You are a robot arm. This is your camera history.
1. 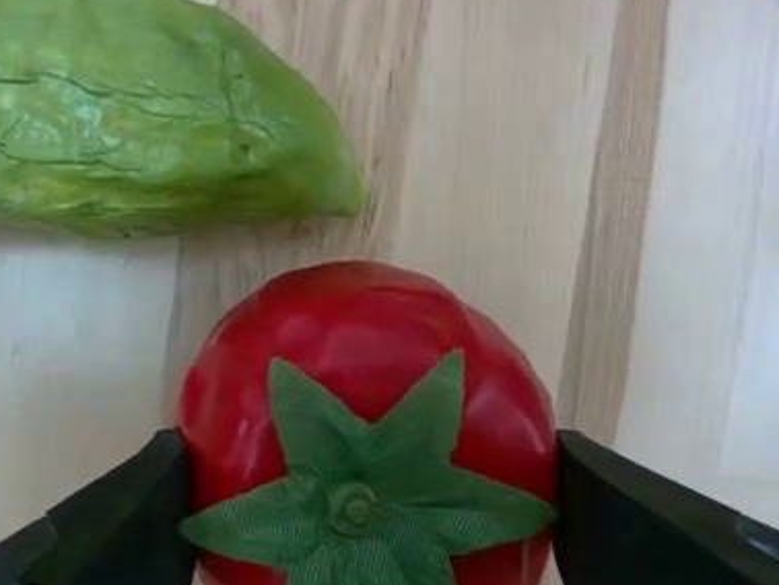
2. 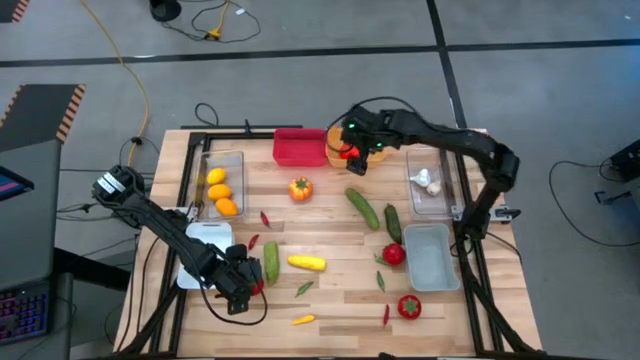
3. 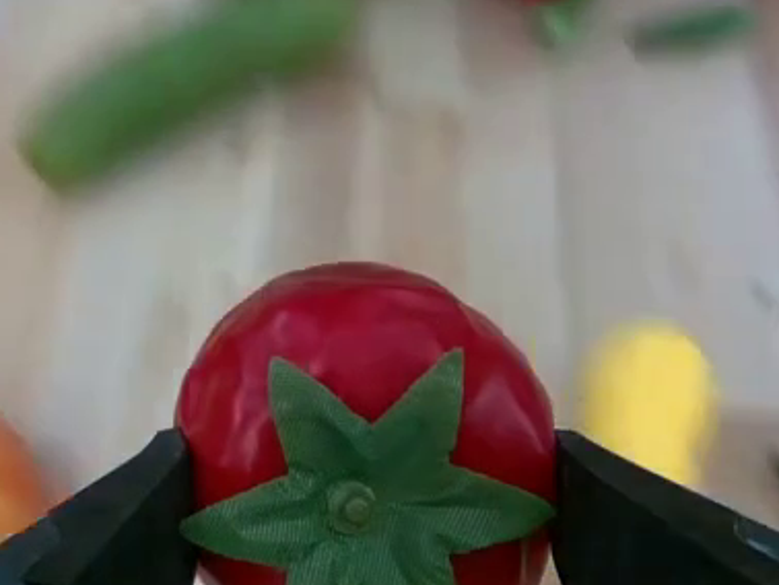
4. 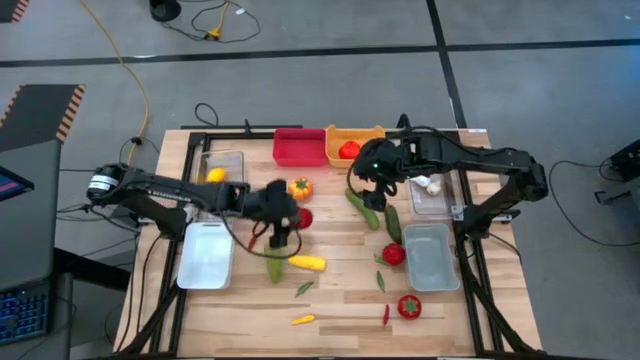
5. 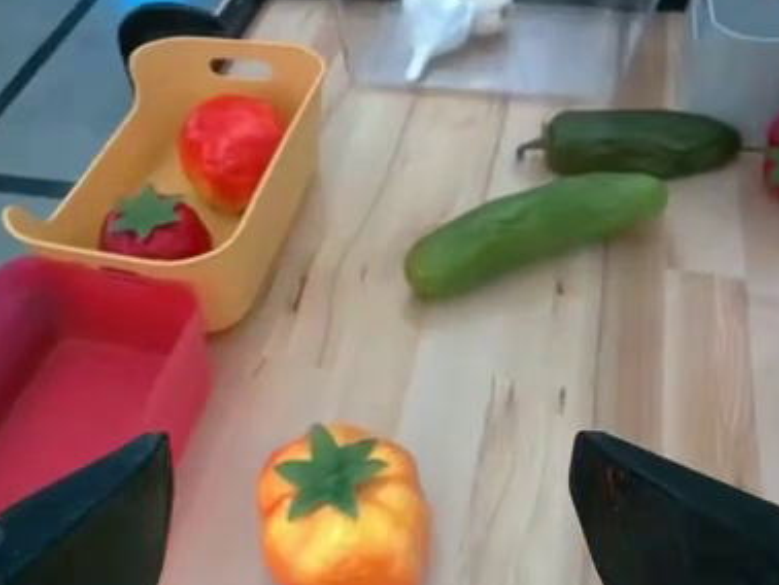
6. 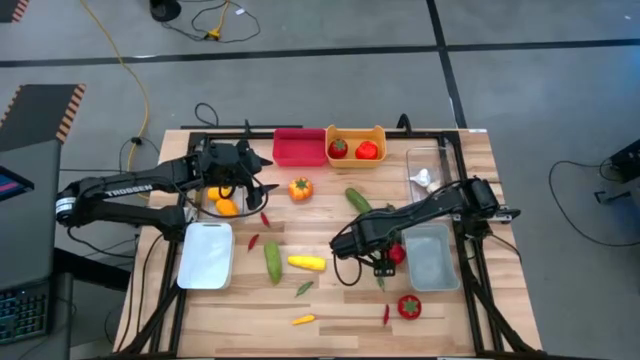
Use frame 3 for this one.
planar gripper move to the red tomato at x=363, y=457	3 mm left, 12 mm up.
